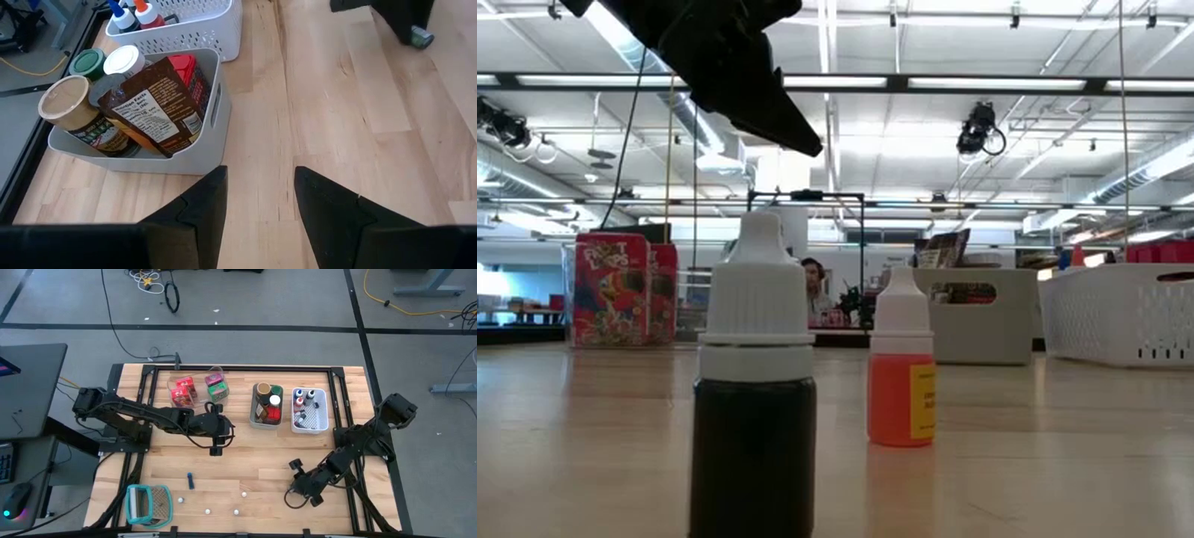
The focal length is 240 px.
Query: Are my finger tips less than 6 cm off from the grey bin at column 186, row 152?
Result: no
